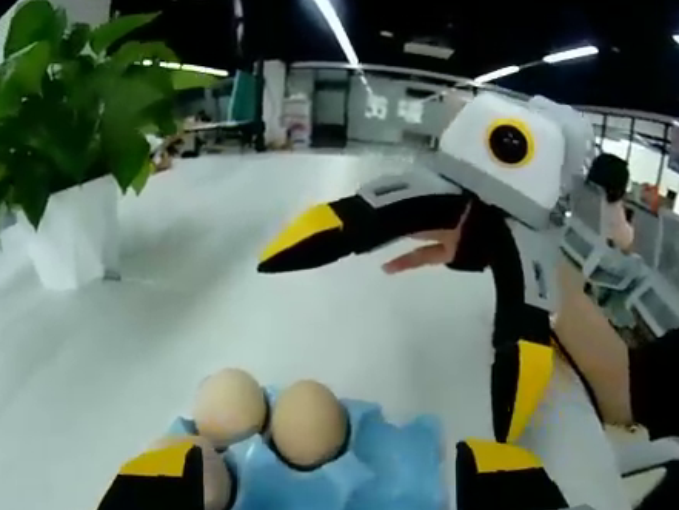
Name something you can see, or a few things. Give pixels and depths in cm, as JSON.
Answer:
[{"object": "eggs", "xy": [310, 422], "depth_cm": 14.3}]

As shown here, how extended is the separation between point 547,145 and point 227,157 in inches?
52.24

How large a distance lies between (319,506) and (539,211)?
0.189m

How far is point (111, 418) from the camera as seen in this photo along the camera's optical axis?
168 mm

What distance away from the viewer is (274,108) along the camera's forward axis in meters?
5.420

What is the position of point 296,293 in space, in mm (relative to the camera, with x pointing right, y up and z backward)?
(-45, -40, -341)

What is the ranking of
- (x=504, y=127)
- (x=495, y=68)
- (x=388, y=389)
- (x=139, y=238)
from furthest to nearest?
(x=495, y=68) → (x=139, y=238) → (x=388, y=389) → (x=504, y=127)

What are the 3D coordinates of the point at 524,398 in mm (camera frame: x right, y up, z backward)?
(81, -59, -115)

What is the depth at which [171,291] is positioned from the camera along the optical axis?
12.82 inches

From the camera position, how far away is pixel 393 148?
563.0 cm

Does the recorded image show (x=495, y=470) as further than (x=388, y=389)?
No

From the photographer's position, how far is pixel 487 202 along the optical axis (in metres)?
0.182

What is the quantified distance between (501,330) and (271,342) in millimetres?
186

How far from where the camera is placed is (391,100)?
535.8cm

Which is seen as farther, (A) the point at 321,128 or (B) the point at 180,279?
(A) the point at 321,128

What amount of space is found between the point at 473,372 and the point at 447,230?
0.123 meters

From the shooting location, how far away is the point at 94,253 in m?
0.327

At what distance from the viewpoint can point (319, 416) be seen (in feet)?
0.479
